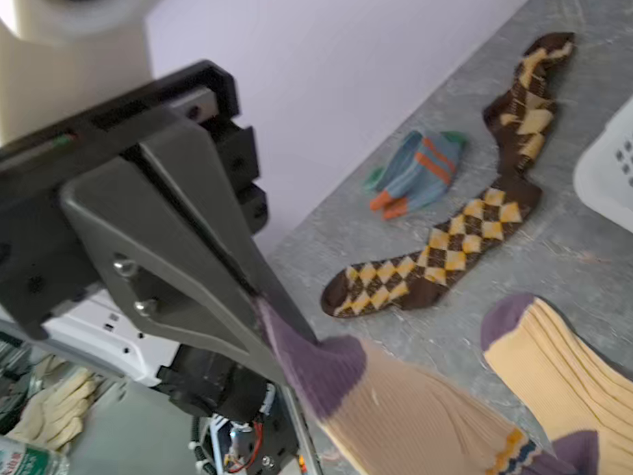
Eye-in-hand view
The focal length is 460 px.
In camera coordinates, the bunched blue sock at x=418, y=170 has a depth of 57.8 centimeters.
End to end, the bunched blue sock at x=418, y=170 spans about 14.4 centimeters.
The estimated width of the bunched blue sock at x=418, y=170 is 8.2 centimeters.
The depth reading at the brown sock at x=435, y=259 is 53.8 centimeters.
